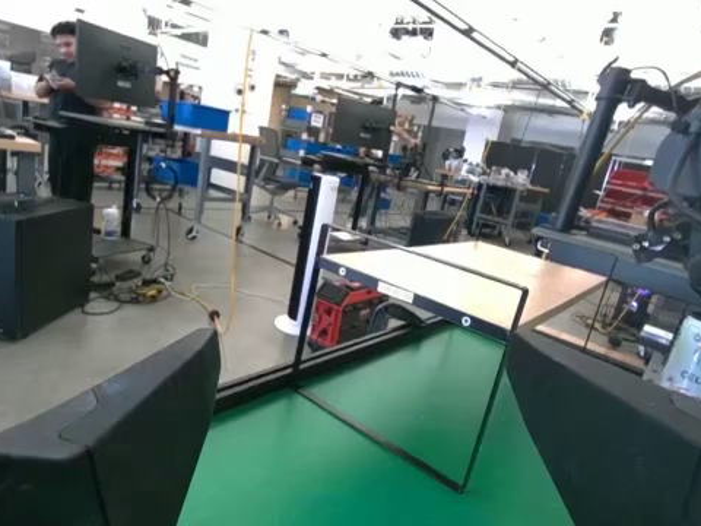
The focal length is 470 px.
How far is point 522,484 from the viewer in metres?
0.41

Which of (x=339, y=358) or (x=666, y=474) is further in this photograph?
(x=339, y=358)

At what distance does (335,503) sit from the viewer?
1.140ft

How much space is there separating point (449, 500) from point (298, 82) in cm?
500.5

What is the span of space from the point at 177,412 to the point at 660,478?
74 mm

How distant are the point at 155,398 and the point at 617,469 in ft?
0.24

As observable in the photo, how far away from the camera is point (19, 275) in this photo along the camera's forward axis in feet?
5.24

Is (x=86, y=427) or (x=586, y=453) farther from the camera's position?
(x=586, y=453)

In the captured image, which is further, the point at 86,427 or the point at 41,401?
the point at 41,401

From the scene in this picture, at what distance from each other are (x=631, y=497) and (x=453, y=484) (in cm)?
35.5

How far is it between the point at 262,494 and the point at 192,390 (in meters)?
0.29

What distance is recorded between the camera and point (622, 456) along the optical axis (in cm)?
7.4

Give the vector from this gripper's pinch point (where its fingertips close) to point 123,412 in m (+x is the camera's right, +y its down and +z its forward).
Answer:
(-0.035, 0.001, -0.046)

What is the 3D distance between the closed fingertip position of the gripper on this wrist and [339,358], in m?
0.46

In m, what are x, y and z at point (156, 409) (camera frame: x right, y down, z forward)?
(-0.030, 0.023, 0.072)

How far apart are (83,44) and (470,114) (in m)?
4.20

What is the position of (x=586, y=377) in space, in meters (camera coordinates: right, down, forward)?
(0.040, 0.020, 0.083)

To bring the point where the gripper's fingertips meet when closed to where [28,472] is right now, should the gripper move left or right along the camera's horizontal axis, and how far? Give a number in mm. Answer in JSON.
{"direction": "left", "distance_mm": 35}

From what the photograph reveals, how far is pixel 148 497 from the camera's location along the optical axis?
0.07 m

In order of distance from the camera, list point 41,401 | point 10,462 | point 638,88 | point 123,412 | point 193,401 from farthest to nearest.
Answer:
point 41,401, point 638,88, point 193,401, point 123,412, point 10,462

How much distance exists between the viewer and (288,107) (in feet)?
15.92

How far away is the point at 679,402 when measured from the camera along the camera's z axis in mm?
73

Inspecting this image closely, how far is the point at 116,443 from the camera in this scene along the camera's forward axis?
6.0cm

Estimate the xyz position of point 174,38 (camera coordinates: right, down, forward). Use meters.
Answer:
(-1.679, -2.133, 4.397)

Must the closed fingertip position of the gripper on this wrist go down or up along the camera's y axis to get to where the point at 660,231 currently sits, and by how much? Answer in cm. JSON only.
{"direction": "up", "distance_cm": 5.1}

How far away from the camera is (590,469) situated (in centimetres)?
8.2

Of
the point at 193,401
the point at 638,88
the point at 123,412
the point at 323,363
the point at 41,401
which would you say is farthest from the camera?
the point at 41,401
